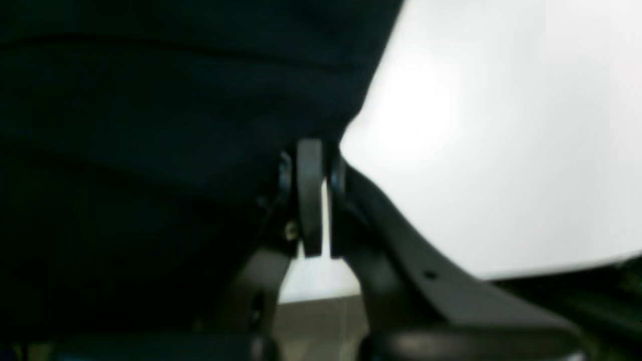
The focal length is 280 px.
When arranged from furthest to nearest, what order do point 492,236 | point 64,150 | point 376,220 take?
point 492,236
point 64,150
point 376,220

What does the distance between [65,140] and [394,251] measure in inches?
5.20

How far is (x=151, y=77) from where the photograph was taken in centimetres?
11.5

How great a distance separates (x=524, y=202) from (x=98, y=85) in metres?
0.22

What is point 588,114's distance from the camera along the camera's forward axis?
0.511 feet

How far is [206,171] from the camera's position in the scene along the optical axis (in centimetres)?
11.8

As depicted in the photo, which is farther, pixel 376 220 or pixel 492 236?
pixel 492 236

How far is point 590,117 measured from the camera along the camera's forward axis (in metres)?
0.16

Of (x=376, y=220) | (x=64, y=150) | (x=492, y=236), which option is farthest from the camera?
(x=492, y=236)

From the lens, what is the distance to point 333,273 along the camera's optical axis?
0.14 meters

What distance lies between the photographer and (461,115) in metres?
0.14

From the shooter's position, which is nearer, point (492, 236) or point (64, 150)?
point (64, 150)

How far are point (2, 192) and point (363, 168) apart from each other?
0.15 m

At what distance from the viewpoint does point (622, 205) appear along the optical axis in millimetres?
168

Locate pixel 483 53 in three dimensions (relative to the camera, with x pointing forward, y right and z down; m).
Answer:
(0.140, 0.082, -0.065)

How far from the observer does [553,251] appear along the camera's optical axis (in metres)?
0.16

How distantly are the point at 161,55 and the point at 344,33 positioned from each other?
0.08 metres

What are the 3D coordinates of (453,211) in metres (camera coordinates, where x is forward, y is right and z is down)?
(0.147, 0.070, 0.016)

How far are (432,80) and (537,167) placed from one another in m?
0.08

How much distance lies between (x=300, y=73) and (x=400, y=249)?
0.09 metres

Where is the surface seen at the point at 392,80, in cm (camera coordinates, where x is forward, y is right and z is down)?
(13.3, 3.4, -4.9)

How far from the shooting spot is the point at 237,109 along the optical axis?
0.12 metres

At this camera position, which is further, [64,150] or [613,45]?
[613,45]
